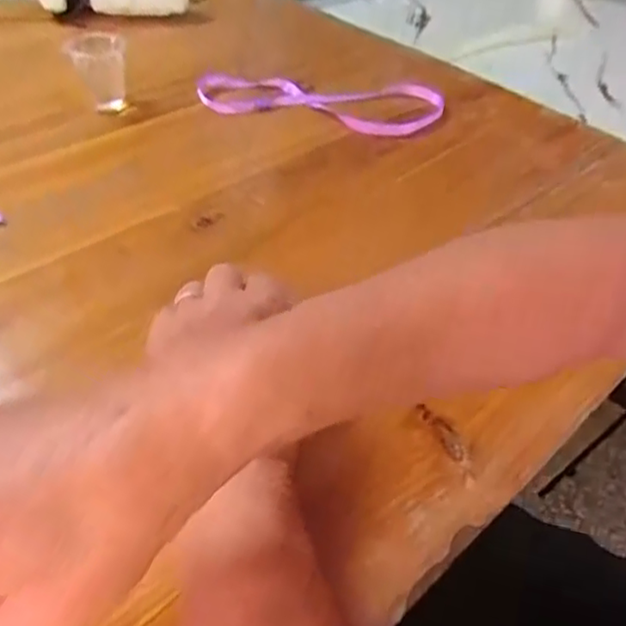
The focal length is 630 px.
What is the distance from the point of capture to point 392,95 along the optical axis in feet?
2.111

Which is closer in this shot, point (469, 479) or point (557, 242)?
point (557, 242)

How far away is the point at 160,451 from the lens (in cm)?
17.9

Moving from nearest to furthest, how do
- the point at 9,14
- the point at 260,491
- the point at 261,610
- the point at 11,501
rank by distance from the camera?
the point at 11,501 < the point at 261,610 < the point at 260,491 < the point at 9,14

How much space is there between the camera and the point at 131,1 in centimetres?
72.5

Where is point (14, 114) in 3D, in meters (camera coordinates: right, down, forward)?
(-0.270, -0.179, 0.566)

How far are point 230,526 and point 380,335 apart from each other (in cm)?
10.4

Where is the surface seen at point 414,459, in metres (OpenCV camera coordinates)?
(0.054, 0.078, 0.332)

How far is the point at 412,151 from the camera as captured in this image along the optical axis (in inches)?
21.65

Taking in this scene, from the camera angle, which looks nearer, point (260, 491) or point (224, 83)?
point (260, 491)

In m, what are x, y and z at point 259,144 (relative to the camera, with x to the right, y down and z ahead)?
(-0.046, -0.144, 0.534)

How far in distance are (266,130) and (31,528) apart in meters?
0.442

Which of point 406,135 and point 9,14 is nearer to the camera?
point 406,135

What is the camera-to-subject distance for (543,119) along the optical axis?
60.4 cm

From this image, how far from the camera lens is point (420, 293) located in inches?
9.52

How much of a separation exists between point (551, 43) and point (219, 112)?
68.6 centimetres

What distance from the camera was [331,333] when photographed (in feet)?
0.688

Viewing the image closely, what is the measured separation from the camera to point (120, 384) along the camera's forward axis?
0.630 feet

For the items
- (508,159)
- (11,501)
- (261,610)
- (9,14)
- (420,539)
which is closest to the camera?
(11,501)

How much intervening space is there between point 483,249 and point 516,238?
0.056 feet

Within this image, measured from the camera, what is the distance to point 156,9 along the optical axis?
731 mm

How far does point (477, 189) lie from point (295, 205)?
15.7cm

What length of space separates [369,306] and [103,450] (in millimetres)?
102
